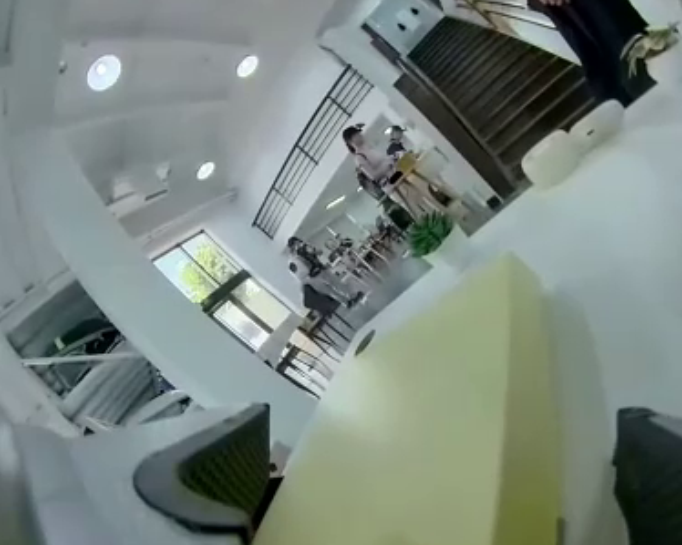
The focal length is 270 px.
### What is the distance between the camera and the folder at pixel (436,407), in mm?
119 millimeters

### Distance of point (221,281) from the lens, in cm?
768.9 centimeters

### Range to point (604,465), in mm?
58 millimeters

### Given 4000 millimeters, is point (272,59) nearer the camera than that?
nope

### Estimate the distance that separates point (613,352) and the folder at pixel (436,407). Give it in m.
0.092 meters

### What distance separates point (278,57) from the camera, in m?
6.002 meters

